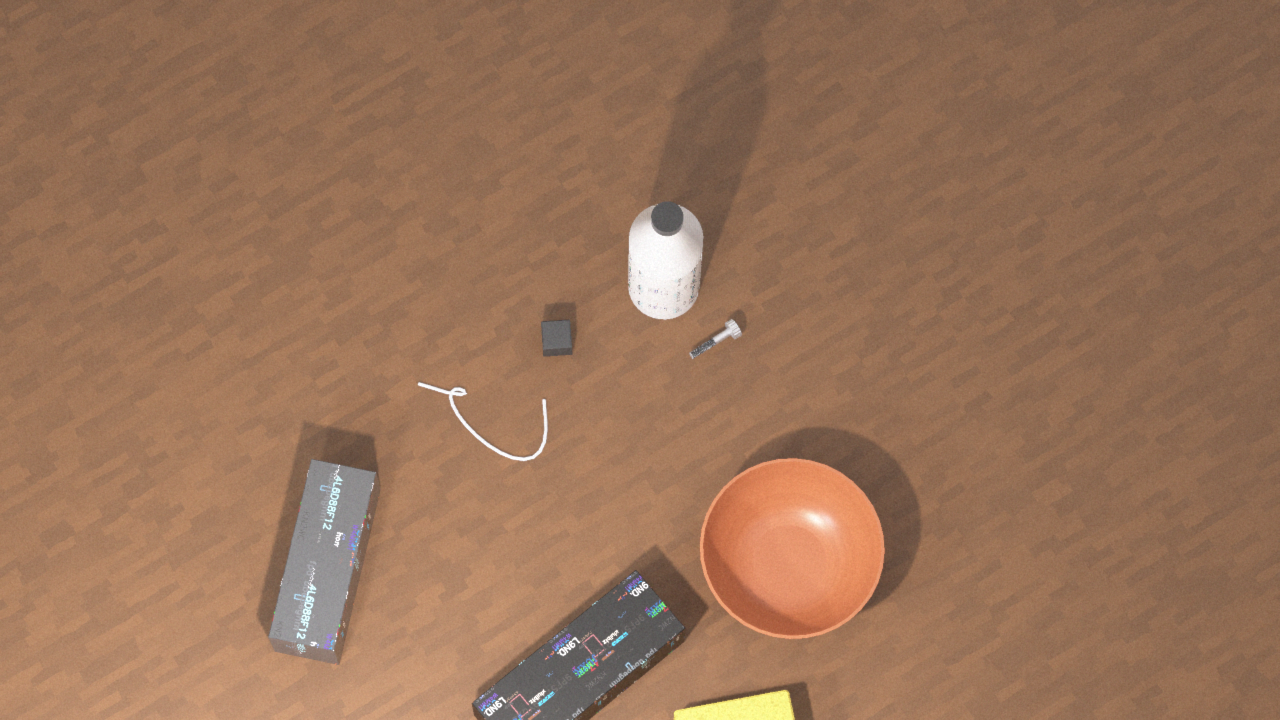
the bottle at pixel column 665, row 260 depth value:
11.0 ft
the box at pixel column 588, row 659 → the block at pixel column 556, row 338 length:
1.1 ft
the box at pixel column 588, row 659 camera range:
11.0 ft
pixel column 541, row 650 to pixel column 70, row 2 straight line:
2.7 ft
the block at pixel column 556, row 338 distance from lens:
11.4 ft
